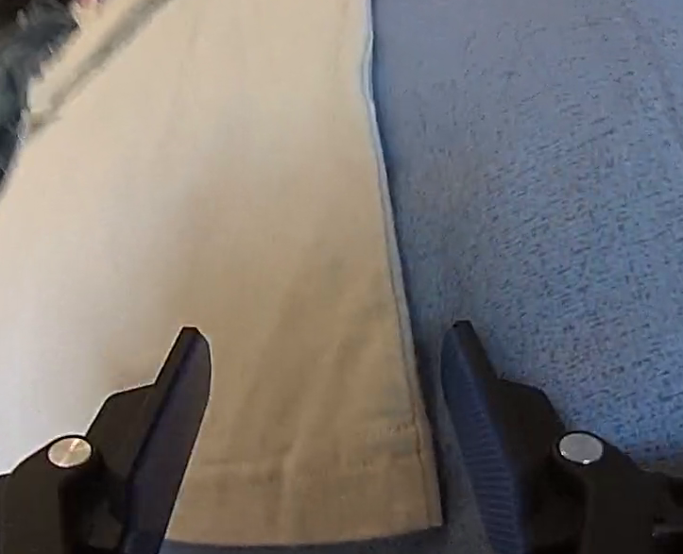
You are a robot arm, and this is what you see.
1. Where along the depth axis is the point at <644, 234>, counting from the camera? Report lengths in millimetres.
100 millimetres
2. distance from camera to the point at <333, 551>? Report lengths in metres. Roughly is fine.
0.12 metres
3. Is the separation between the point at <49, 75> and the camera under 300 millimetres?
no
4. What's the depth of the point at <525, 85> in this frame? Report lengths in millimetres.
131 millimetres
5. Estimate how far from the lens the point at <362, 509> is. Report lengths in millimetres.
116 millimetres
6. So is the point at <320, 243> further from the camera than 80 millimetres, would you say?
yes
